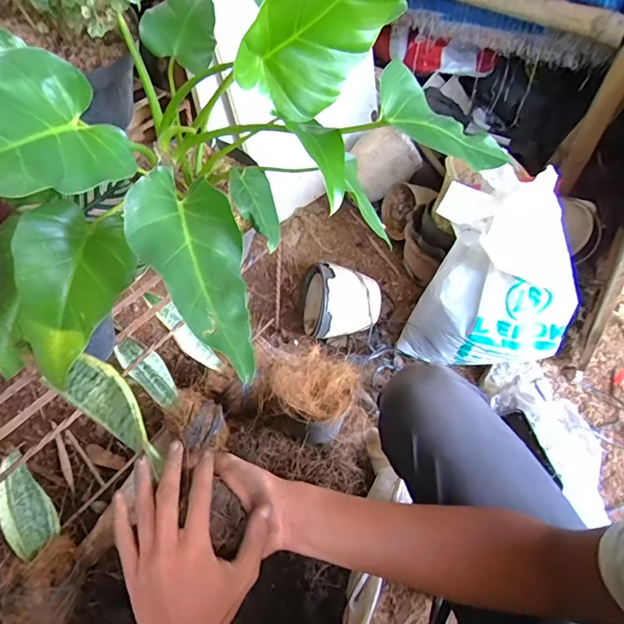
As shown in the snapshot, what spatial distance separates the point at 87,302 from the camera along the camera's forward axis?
1.418 ft

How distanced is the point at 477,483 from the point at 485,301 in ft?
1.568

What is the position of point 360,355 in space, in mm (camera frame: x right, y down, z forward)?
(110, 99, 1026)

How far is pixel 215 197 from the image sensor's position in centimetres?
40.4

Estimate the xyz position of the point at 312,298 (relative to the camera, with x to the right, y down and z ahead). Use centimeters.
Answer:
(0.2, -3.5, 117.5)

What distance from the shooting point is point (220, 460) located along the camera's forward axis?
0.427m

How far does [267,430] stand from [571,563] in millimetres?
625

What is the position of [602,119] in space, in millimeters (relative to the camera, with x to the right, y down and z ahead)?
(738, -489, 1147)

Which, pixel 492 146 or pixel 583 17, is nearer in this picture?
pixel 492 146

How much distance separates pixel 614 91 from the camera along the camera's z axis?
1.069 m

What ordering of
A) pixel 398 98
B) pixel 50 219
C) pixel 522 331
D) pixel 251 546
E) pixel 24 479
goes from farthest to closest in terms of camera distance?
1. pixel 522 331
2. pixel 24 479
3. pixel 398 98
4. pixel 50 219
5. pixel 251 546

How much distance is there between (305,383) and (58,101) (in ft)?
2.000

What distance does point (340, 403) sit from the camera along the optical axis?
842 millimetres

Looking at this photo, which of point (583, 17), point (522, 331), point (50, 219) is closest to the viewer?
point (50, 219)

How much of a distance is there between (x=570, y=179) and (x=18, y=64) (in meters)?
1.399

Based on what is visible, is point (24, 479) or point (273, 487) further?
point (24, 479)

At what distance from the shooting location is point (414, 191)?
1302 mm

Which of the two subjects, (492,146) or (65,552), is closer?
(492,146)

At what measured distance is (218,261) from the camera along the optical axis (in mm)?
418

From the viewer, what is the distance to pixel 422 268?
3.806 ft

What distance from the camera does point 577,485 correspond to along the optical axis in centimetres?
84.7

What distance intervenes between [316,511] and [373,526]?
53 millimetres
